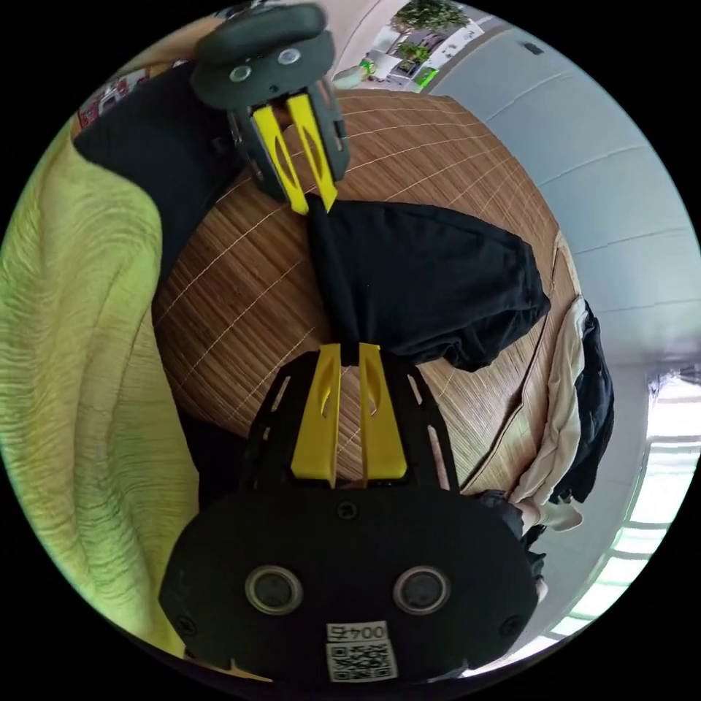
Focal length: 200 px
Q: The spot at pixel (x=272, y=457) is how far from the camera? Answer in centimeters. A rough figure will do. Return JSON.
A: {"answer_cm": 6}
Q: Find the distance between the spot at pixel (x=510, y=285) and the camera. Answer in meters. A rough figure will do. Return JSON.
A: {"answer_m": 0.30}
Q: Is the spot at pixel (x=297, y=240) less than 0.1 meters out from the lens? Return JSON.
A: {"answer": false}
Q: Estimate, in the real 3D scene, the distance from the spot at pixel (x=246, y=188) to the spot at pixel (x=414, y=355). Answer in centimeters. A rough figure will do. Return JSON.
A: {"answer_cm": 30}
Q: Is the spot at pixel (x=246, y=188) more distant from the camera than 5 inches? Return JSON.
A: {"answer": true}
